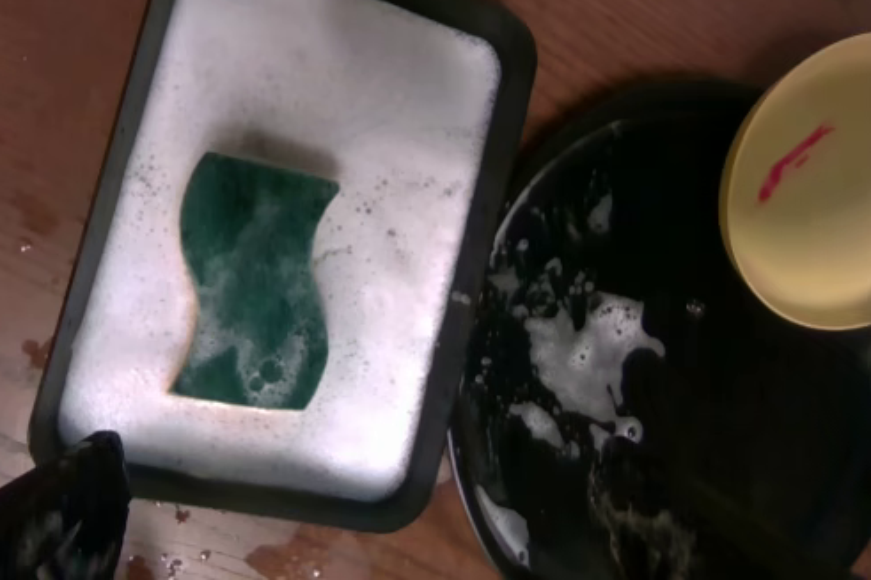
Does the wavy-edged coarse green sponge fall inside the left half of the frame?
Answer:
yes
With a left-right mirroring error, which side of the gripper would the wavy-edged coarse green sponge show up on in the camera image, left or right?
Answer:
right
